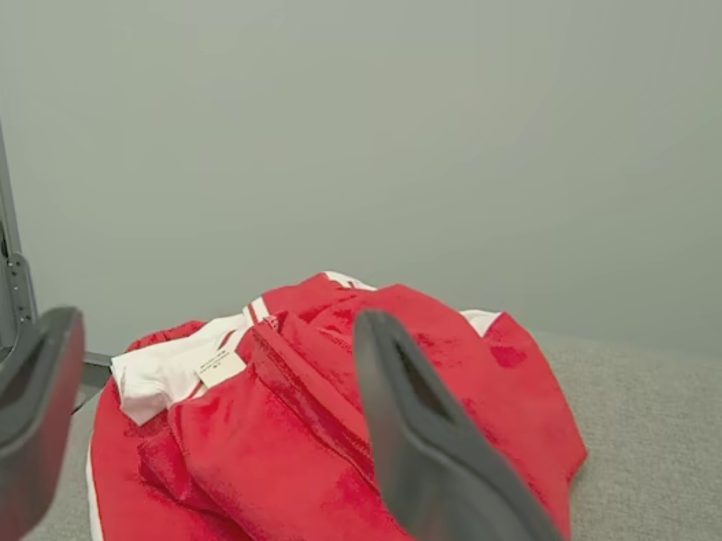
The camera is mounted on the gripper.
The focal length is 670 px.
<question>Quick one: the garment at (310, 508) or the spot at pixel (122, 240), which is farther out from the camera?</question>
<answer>The spot at pixel (122, 240)</answer>
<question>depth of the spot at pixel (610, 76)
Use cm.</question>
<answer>Approx. 74.3 centimetres</answer>
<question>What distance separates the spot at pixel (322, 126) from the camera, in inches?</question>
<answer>Approx. 32.1 inches</answer>
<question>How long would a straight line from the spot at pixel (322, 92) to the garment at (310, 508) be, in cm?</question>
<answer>Approx. 61.2 centimetres</answer>
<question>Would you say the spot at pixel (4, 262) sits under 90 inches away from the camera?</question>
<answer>Yep</answer>
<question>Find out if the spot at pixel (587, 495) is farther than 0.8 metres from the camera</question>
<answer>Nope</answer>
